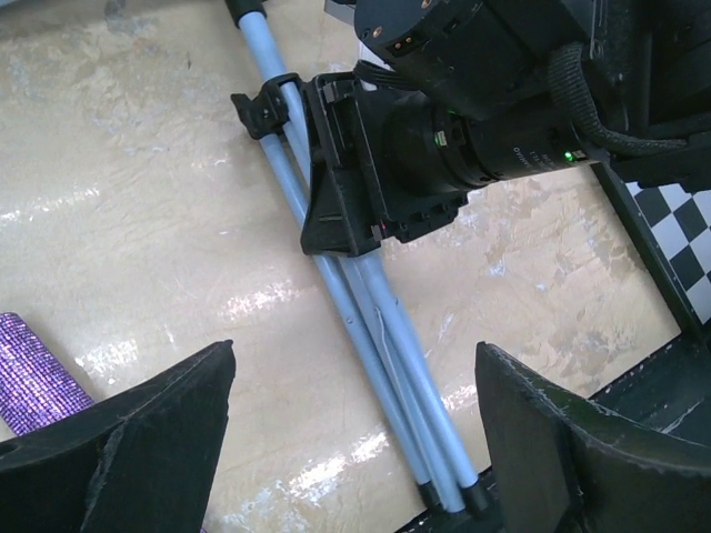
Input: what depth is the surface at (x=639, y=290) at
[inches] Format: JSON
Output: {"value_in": 17.8}
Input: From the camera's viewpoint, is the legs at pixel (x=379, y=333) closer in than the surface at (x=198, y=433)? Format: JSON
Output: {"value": false}
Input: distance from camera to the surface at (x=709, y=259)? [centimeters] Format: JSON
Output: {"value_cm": 45.8}
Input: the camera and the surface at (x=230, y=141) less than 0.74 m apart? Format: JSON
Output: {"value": true}
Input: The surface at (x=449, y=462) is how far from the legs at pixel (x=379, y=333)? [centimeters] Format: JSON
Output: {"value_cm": 10.4}
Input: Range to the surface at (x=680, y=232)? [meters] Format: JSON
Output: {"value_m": 0.451}
